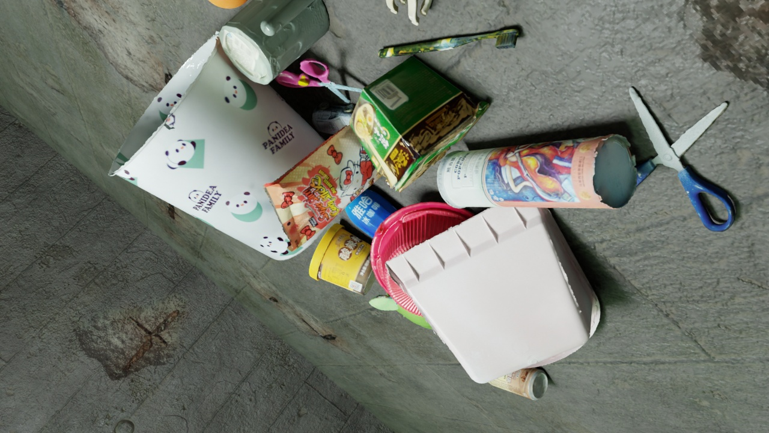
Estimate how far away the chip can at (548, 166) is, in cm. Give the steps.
Opposite edges: (437, 171), (636, 171)
Actual span parallel to the image plane ~ 21.2 cm
Span in the image = 636 - 437 = 199 px
Focal length ~ 550 px
Depth = focal length * actual span / span in the image = 550 * 21.2 / 199 = 58.6 cm
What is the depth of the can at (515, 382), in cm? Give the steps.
Opposite edges: (493, 380), (541, 396)
Actual span parallel to the image plane ~ 10.0 cm
Span in the image = sqrt((541 - 493)**2 + (396 - 380)**2) = 51 px
Depth = focal length * actual span / span in the image = 550 * 10.0 / 51 = 107.8 cm
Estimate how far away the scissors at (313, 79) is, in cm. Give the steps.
Opposite edges: (283, 71), (361, 92)
Actual span parallel to the image plane ~ 10.1 cm
Span in the image = sqrt((361 - 283)**2 + (92 - 71)**2) = 81 px
Depth = focal length * actual span / span in the image = 550 * 10.1 / 81 = 68.6 cm
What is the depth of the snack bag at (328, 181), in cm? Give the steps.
Opposite edges: (278, 218), (367, 153)
Actual span parallel to the image plane ~ 14.0 cm
Span in the image = sqrt((367 - 278)**2 + (218 - 153)**2) = 110 px
Depth = focal length * actual span / span in the image = 550 * 14.0 / 110 = 70.0 cm
